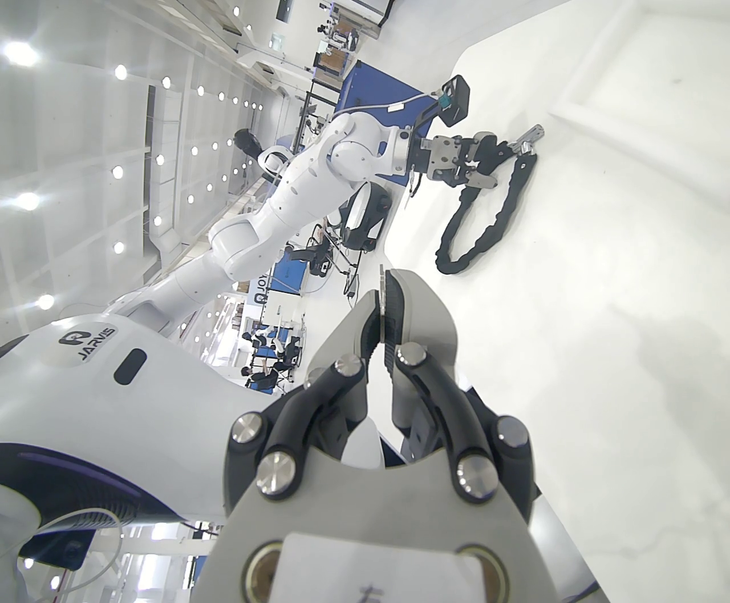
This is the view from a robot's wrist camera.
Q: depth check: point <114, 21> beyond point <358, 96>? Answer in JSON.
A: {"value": true}
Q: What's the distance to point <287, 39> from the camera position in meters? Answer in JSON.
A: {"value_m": 5.84}
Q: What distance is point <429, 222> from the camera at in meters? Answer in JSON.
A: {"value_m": 0.66}
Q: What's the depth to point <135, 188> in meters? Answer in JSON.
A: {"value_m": 4.07}
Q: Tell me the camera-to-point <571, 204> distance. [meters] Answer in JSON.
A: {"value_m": 0.34}
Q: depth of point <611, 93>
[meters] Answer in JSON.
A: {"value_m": 0.31}
